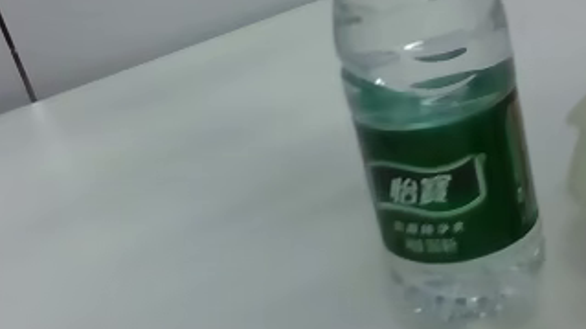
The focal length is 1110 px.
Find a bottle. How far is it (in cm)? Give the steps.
Position in the image: (423, 45)
Opposite edges: (346, 87), (512, 55)
Size in the image = sqrt((512 - 346)^2 + (87 - 55)^2) = 169 px
Actual size ≈ 6.0 cm
Depth = focal length * actual size / size in the image = 1110 * 6.0 / 169 = 39.4 cm
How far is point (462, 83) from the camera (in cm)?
39.0
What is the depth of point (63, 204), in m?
0.67
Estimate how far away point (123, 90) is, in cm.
83.4
